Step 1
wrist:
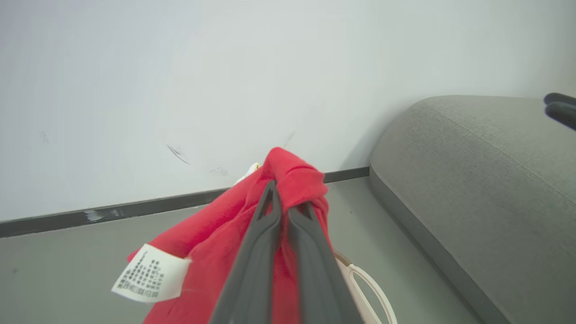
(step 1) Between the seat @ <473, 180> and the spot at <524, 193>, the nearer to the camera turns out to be the spot at <524, 193>.
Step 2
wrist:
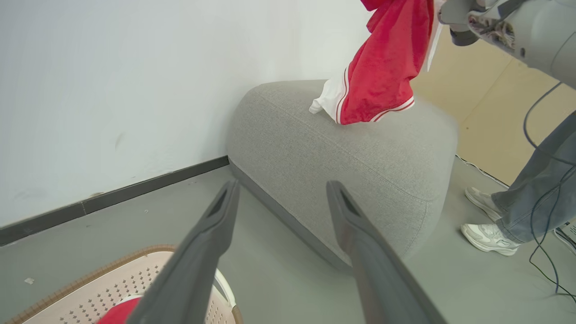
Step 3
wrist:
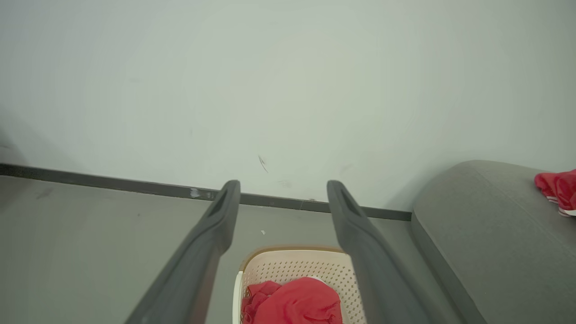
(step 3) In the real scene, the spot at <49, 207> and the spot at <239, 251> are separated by 52.8 centimeters, point to point.
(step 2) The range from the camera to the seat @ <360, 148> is 45.1 centimeters.
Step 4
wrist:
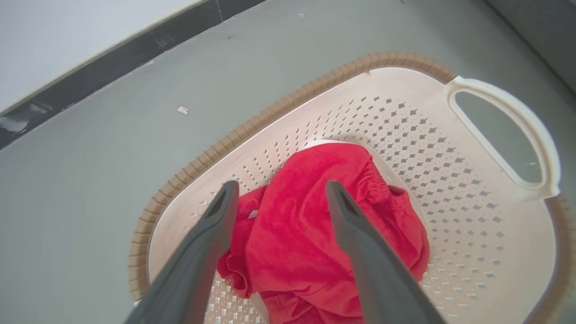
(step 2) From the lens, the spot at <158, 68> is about 45.1 centimeters away.
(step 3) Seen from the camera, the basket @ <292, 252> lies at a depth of 45.9 centimeters.
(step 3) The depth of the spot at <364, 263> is 6.8 centimeters.
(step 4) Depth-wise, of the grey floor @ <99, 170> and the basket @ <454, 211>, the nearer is the basket.
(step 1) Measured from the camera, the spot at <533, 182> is 34.2 centimeters away.
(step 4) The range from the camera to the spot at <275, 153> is 23.2 centimeters.
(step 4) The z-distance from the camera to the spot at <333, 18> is 38.4 centimeters.
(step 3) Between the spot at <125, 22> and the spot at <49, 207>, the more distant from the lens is the spot at <49, 207>.
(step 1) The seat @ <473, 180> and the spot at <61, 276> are 80.8 centimeters apart.
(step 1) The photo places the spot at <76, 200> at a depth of 44.3 centimeters.
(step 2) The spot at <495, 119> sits 149.2 centimeters from the camera.
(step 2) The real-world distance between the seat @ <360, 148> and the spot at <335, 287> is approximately 37.3 centimeters.
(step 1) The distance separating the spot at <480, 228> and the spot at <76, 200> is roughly 80.8 centimeters.
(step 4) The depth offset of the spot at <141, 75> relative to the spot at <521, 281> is 19.5 centimeters.
